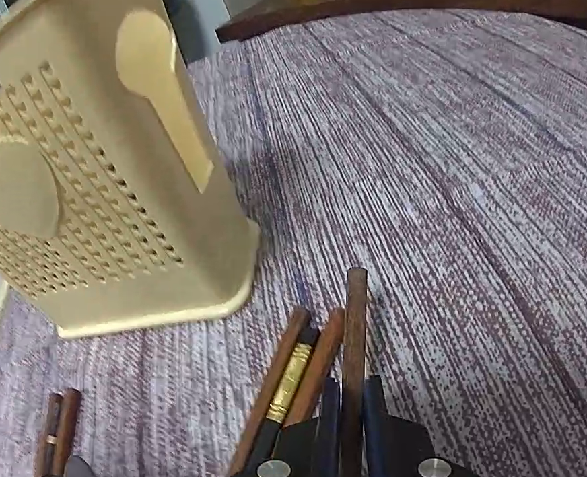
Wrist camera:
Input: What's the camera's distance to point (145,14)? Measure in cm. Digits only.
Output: 13
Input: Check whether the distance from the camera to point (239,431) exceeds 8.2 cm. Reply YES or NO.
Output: YES
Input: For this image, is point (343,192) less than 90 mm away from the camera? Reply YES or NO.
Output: NO
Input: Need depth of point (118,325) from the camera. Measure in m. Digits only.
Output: 0.20
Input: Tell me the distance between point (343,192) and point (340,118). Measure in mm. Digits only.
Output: 80
